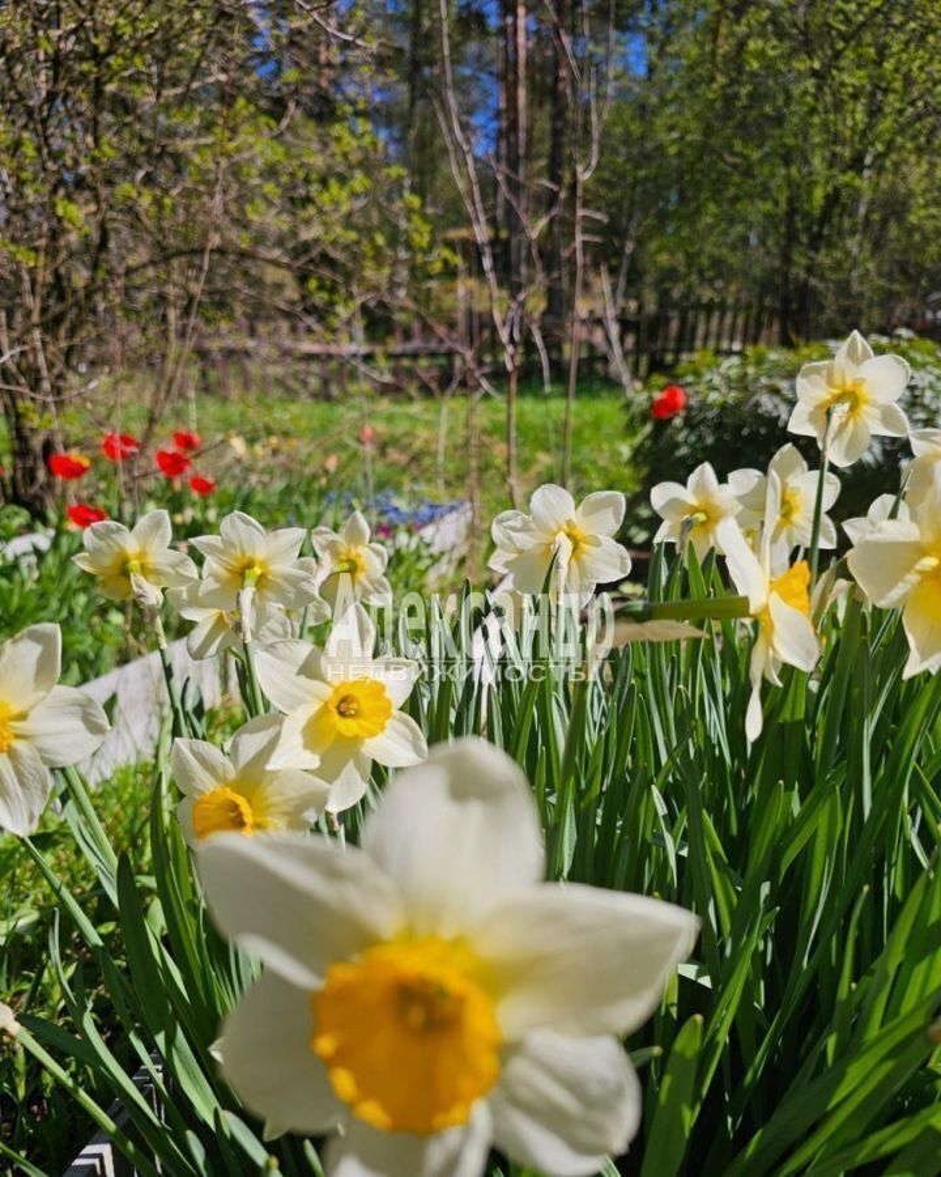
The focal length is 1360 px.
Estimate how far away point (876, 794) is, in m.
0.52
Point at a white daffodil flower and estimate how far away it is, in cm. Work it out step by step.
Position in the image: (771, 608)
Edge pixels: (756, 739), (769, 475)
Size in pixels = √((769 − 756)² + (739 − 475)²) = 264 px
Actual size ≈ 9.0 cm
Depth = focal length × actual size / size in pixels = 1360 × 9.0 / 264 = 46.4 cm
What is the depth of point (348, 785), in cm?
49.2
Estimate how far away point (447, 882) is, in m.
0.35
